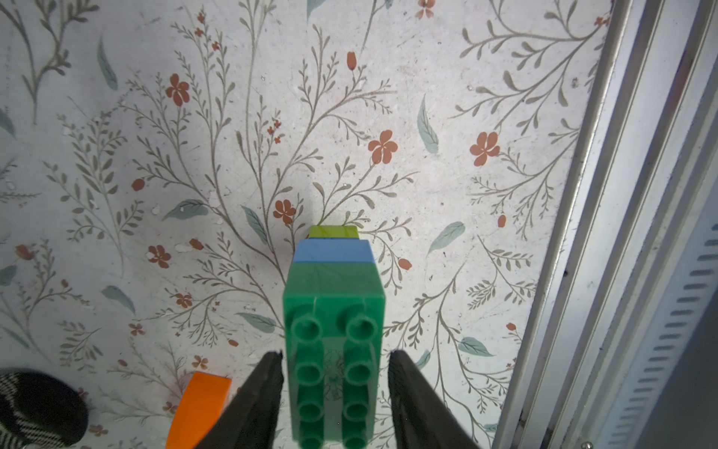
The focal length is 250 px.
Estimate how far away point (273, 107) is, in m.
0.143
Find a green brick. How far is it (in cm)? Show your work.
Pixel: (335, 417)
Opposite edges: (287, 355), (380, 355)
Apparent size = 380 - 287 = 93 px
Physical size: about 2.8 cm
Distance = focal length * physical size / apparent size = 250 * 2.8 / 93 = 7.5 cm
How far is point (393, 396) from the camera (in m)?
0.090
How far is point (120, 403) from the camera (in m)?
0.219
